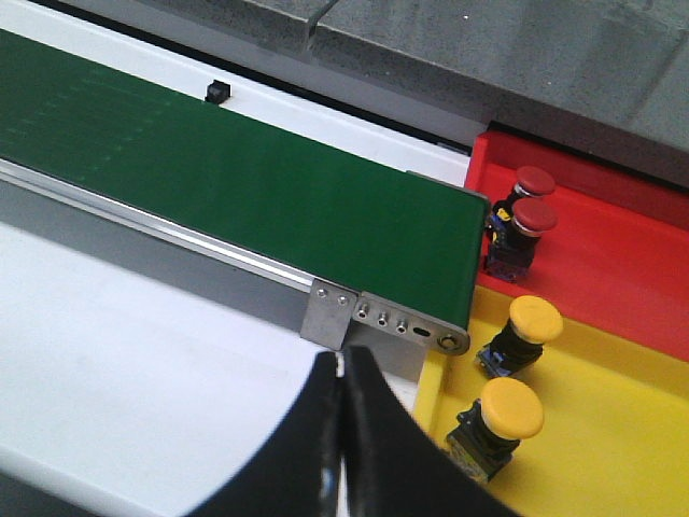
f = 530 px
farther one between the yellow button at pixel (510, 406) and the yellow tray at pixel (608, 455) = the yellow tray
the yellow button at pixel (510, 406) est. width = 1.4in
spatial distance the yellow tray at pixel (608, 455) to the red tray at pixel (610, 266) = 8.3in
